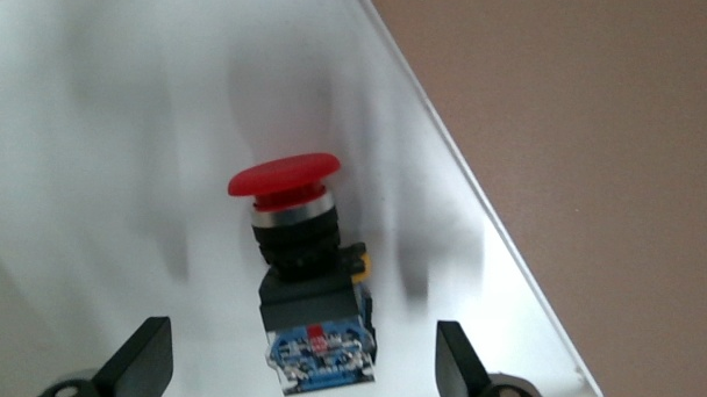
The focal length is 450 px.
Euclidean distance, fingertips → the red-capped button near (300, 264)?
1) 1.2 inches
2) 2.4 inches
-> 1
